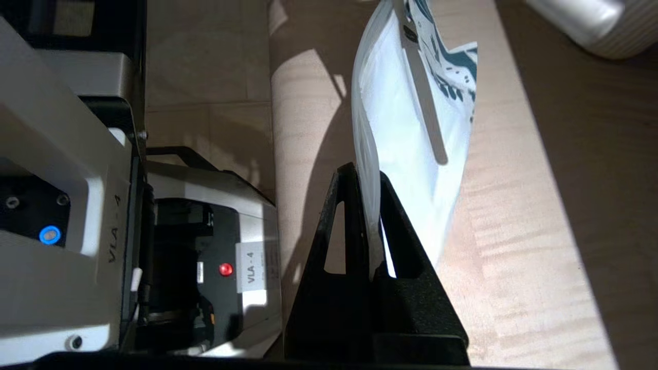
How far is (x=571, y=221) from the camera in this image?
24.7cm

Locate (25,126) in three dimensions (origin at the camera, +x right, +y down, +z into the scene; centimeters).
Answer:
(-16.9, -3.3, 18.0)

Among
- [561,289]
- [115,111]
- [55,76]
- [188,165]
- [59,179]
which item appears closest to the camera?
[55,76]

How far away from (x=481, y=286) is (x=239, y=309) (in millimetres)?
548

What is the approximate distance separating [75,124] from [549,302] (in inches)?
13.76

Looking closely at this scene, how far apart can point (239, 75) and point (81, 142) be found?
0.969 metres

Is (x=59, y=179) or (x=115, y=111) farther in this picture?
(x=115, y=111)

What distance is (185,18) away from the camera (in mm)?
1205

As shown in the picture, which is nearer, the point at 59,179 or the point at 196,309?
the point at 59,179

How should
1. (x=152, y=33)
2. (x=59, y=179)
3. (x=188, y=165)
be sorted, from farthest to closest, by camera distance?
(x=152, y=33) → (x=188, y=165) → (x=59, y=179)

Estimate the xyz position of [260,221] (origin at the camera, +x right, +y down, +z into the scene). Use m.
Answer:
(-0.154, 0.078, 0.720)

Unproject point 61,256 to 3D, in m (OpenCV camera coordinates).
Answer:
(-0.169, 0.045, 0.204)

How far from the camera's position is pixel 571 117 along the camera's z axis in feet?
0.919

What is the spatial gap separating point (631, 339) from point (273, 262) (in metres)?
0.579

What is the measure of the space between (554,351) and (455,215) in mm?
106

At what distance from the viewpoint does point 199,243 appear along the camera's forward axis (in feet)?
2.381

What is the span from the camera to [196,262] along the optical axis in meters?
0.709

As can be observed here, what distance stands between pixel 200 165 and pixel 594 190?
722 mm

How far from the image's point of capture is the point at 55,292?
0.642 ft

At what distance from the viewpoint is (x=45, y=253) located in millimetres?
189

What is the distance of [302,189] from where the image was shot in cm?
23.2

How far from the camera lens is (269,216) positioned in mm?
730
